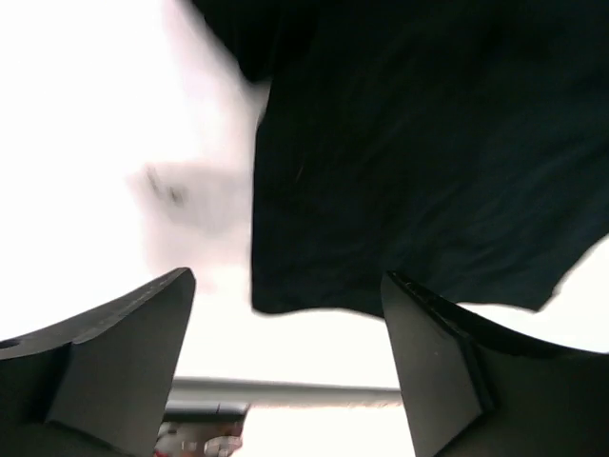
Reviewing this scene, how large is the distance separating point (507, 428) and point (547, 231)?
15.3 centimetres

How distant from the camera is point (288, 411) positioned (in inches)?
11.07

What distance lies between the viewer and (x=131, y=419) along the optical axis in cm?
9.5

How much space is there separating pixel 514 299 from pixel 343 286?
108mm

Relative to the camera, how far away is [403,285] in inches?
4.70

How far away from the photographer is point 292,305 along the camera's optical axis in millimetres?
196

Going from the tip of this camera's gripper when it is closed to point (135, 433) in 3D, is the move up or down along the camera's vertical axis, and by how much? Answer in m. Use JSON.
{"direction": "down", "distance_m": 0.036}

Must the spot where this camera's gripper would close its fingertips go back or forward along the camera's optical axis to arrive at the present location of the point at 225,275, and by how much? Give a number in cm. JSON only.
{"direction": "forward", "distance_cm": 2.5}

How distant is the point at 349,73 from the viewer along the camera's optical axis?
0.384ft

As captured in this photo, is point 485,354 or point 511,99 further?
point 511,99

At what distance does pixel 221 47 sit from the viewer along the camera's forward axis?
10.9 cm

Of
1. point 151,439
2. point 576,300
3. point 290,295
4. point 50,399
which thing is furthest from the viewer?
point 576,300

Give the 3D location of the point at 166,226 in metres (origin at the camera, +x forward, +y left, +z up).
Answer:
(0.151, 0.054, 0.003)

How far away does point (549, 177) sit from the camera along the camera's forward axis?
16.0cm

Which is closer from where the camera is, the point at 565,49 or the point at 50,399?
the point at 50,399

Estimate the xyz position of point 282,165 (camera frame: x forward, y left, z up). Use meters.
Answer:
(0.135, 0.007, 0.025)

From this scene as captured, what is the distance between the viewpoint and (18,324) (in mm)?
180

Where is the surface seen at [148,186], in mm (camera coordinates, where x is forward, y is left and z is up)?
(138, 56, 18)

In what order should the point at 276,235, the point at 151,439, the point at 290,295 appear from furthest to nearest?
the point at 290,295
the point at 276,235
the point at 151,439

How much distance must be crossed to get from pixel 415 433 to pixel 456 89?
111 millimetres

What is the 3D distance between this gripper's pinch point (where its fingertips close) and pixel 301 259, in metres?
0.03

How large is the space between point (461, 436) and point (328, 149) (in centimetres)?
9.6

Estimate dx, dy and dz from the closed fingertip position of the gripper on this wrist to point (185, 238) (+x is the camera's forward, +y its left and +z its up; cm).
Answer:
(0.7, 4.3, 1.5)

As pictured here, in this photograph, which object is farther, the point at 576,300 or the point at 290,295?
the point at 576,300

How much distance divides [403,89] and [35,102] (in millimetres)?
116

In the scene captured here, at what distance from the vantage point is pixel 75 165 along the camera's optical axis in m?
0.13

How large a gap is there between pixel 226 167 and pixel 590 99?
137 millimetres
